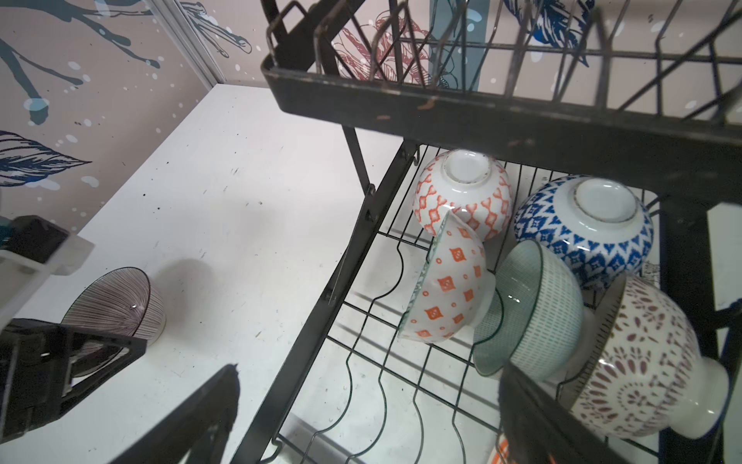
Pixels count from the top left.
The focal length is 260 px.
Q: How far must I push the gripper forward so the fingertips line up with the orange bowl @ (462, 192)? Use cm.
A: Roughly 18.8 cm.
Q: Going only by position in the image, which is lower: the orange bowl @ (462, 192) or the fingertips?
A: The fingertips.
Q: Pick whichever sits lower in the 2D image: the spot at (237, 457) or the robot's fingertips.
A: The spot at (237, 457).
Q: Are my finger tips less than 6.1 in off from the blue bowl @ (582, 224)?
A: No.
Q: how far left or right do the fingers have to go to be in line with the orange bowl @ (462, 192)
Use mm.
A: 92 mm to the right.
